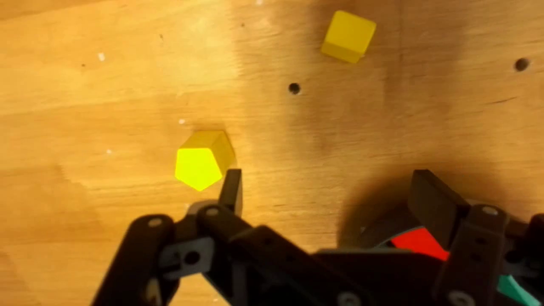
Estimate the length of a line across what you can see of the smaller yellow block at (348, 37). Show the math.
True size: about 2.9 cm
Endpoints: (327, 29), (368, 45)
Apparent size = sqrt((368 - 327)^2 + (45 - 29)^2) = 44 px
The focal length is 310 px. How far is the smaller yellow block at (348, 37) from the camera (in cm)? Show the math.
Depth = focal length * true size / apparent size = 310 * 2.9 / 44 = 20.4 cm
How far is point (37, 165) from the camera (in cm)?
31.4
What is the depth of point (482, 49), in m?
0.216
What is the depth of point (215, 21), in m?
0.234
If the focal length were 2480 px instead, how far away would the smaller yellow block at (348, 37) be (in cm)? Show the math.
Depth = focal length * true size / apparent size = 2480 * 2.9 / 44 = 163.5 cm
